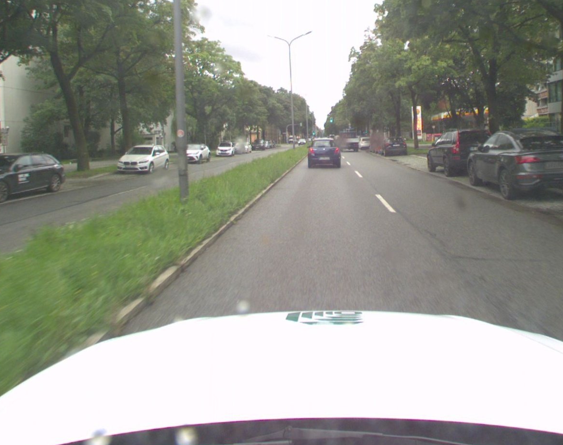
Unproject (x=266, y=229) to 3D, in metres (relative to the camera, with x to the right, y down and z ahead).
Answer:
(-0.22, 0.09, 8.01)

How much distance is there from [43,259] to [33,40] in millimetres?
15976

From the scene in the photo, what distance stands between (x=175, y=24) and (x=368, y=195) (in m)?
6.45

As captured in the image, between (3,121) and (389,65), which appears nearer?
(389,65)

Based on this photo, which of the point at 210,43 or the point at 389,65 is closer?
the point at 389,65

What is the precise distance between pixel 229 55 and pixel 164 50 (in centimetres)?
2151

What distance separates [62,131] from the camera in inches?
1767

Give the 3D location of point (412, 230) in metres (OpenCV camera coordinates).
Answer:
(2.15, 0.12, 7.59)

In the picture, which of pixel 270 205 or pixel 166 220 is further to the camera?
pixel 270 205

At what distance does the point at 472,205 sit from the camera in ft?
33.2

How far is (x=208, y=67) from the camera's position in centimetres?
4691

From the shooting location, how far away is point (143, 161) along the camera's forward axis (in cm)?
2603

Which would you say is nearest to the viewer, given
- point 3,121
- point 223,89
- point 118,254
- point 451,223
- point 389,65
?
point 118,254

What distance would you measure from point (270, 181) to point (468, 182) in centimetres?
646

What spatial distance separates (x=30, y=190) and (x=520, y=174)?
1506 cm

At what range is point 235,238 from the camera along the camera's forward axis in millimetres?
7341

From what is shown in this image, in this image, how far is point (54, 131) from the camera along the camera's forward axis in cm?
4368

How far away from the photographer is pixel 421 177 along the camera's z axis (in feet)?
55.6

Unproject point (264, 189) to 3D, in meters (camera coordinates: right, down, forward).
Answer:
(-0.42, -0.94, 13.22)

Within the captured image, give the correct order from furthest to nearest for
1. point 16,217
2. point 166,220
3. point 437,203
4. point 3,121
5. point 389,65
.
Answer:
point 3,121 → point 389,65 → point 16,217 → point 437,203 → point 166,220

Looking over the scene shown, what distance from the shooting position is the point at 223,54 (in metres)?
51.5

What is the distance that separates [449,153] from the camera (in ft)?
53.5

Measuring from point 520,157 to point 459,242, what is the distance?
501 centimetres
